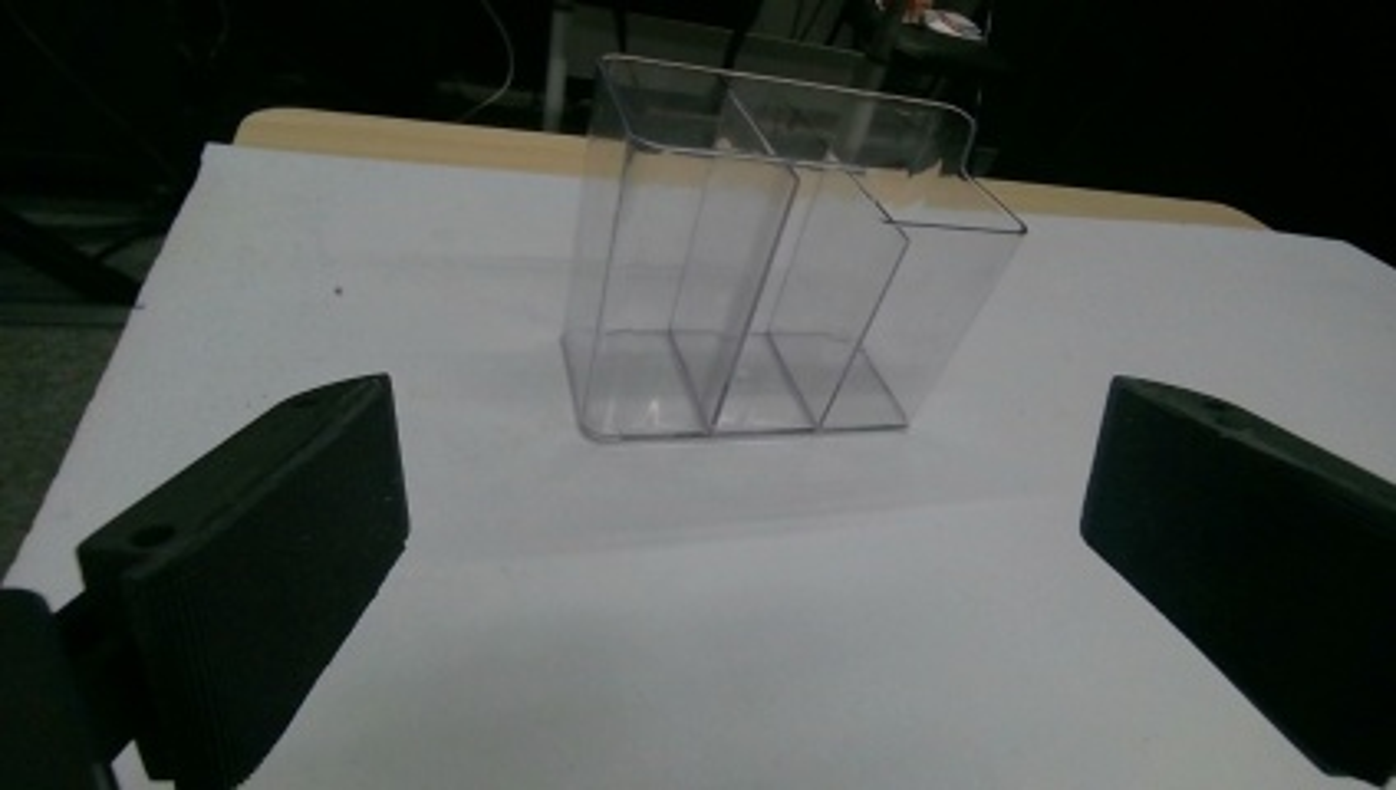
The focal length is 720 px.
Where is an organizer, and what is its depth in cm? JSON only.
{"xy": [798, 245], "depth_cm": 20.8}
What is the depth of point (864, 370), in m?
0.25
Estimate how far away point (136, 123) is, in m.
1.12
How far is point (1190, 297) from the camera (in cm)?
42.4
